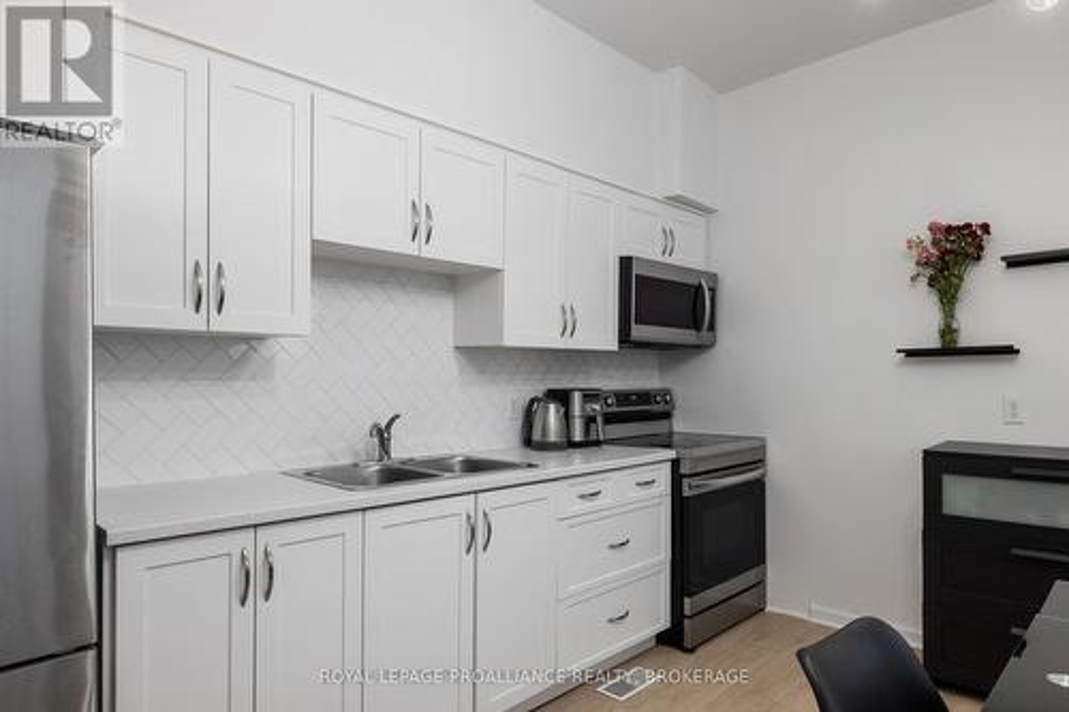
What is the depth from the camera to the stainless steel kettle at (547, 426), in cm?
325.4
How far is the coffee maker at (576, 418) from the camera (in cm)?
332.6
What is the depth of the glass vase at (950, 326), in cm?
310.4
